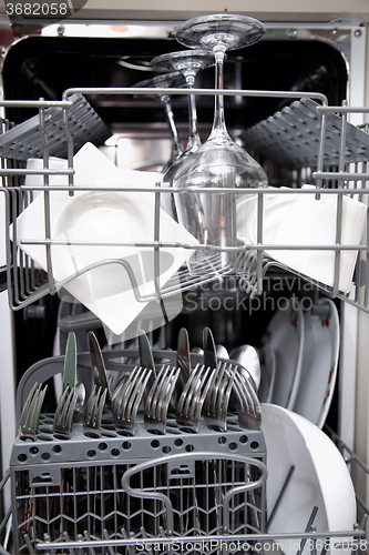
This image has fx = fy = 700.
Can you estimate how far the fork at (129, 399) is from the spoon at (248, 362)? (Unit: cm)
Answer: 16.6 cm
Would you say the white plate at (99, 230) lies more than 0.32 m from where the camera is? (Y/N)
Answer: Y
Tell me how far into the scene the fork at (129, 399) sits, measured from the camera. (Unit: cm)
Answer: 60.5 cm
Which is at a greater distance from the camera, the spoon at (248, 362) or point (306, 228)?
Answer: The spoon at (248, 362)
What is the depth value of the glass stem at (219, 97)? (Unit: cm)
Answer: 58.9 cm
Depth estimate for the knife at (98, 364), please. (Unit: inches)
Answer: 23.7 in
